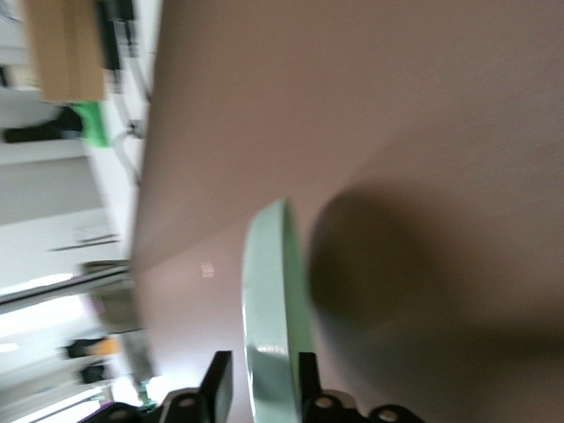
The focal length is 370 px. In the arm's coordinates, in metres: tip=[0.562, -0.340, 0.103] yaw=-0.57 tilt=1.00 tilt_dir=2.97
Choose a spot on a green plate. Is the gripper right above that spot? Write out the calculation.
Green plate: pixel (274, 324)
Spot straight below the gripper: (269, 371)
Offset right in the image ~ -0.010 m
Offset up in the image ~ 0.014 m
Image right, in the arm's axes = (cos(yaw), sin(yaw)) = (cos(-0.57), sin(-0.57)) = (0.842, -0.540)
Image up, in the arm's axes = (-sin(yaw), cos(yaw)) = (0.540, 0.842)
Move = offset right * image right + offset up * image up = -0.010 * (0.842, -0.540) + 0.014 * (0.540, 0.842) = (-0.001, 0.017) m
Target = tip + move = (0.562, -0.340) + (-0.001, 0.017) = (0.561, -0.323) m
Distance to move = sqrt((-0.001)**2 + 0.017**2) = 0.017 m
Lined up (within 0.02 m)? 0.017 < 0.02, so yes
